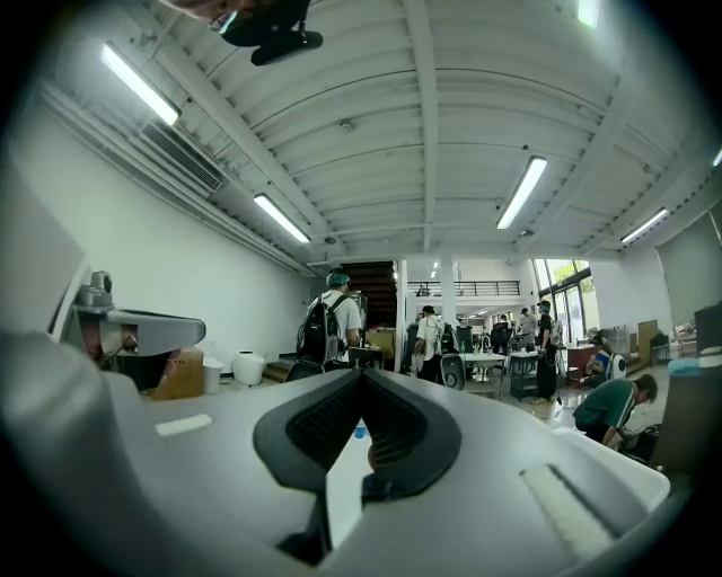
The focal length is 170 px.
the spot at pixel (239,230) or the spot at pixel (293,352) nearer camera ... the spot at pixel (239,230)
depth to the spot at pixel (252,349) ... 2.9 meters
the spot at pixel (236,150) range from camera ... 1.3 meters
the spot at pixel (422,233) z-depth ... 2.8 meters
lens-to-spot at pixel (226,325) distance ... 2.5 meters
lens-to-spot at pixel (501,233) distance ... 2.5 meters
